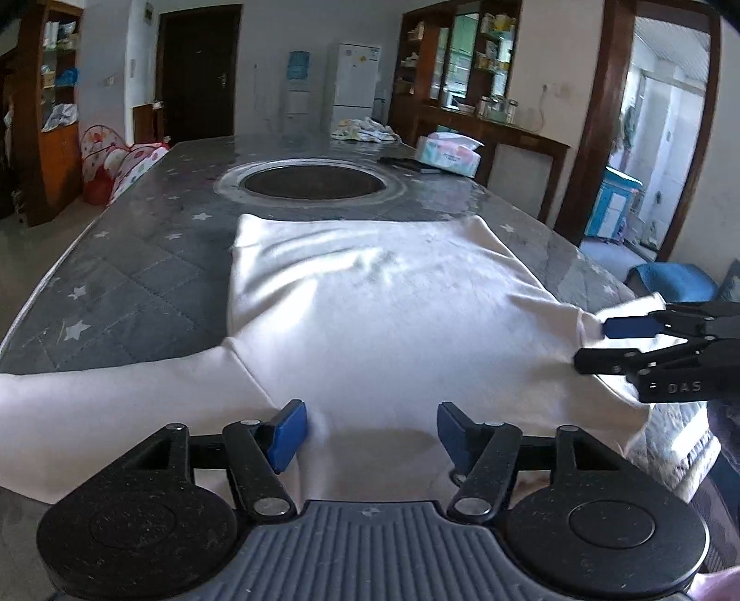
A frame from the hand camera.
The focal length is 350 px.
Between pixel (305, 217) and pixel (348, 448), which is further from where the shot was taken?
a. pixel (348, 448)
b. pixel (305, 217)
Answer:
b
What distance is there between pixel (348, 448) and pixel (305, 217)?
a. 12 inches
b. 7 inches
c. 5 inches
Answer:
a
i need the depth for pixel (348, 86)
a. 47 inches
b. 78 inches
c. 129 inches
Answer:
c
